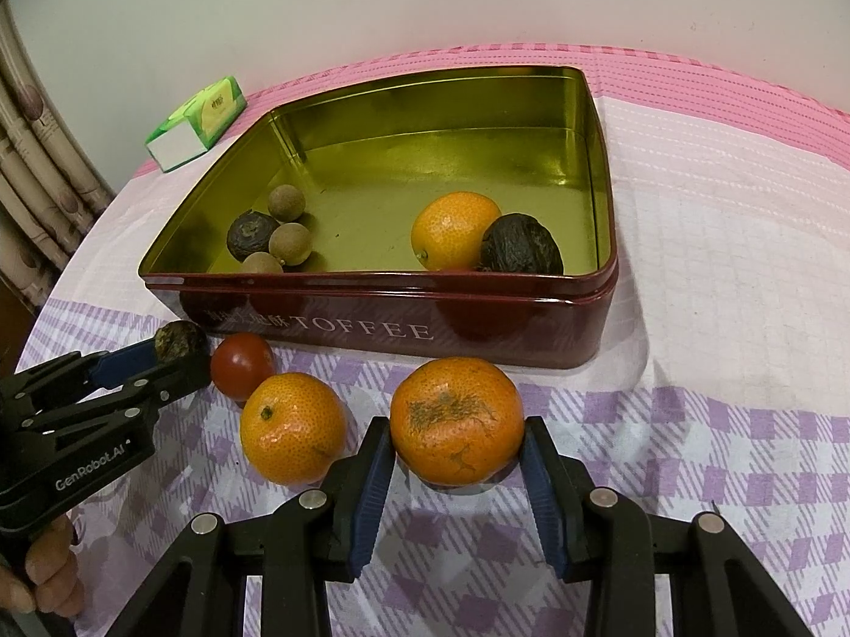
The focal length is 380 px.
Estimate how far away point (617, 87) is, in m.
0.26
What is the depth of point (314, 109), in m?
0.23
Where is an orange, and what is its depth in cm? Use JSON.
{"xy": [457, 421], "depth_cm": 10.3}
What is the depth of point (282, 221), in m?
0.21
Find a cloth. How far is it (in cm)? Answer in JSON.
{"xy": [362, 387], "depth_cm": 15.0}
